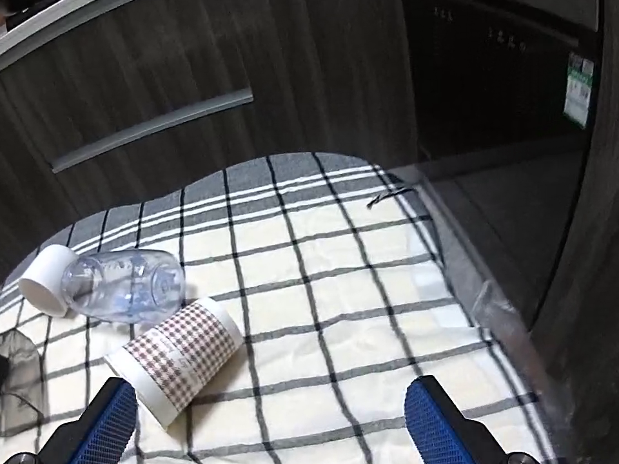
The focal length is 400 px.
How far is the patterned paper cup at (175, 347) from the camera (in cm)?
29.5
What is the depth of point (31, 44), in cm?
72.0
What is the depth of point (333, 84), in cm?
90.6
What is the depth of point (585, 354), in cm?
45.4
